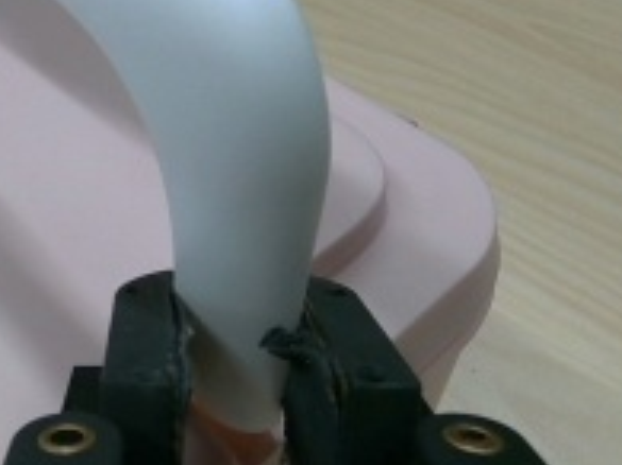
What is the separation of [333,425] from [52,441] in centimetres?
3.0

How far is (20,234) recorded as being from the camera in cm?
14.5

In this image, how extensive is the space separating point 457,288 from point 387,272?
16 mm

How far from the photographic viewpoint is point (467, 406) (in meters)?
0.28

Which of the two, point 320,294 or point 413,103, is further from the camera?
point 413,103

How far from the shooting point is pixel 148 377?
0.07 m

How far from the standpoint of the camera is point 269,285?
0.286 ft

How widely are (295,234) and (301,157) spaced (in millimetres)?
10

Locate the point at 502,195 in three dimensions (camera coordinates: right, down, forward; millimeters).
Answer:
(85, -16, 343)

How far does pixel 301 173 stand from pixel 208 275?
0.057 feet

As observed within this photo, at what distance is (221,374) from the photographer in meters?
0.10

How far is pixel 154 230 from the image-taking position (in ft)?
0.48

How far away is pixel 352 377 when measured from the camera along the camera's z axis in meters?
0.08

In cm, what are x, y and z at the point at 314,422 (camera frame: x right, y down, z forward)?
(0.0, 2.2, 8.2)

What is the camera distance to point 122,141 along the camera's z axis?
166 mm

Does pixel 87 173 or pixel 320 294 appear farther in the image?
pixel 87 173

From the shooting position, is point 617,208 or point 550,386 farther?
point 617,208

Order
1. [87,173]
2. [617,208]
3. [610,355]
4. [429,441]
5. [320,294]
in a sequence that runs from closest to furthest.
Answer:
[429,441]
[320,294]
[87,173]
[610,355]
[617,208]

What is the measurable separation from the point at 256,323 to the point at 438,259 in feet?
0.28

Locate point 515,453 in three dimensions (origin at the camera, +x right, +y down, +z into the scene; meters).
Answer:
(0.020, 0.022, 0.072)

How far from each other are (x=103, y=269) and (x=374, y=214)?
6.7 cm

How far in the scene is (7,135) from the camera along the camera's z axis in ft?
0.54

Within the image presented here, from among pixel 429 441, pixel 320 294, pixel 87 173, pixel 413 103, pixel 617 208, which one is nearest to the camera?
pixel 429 441
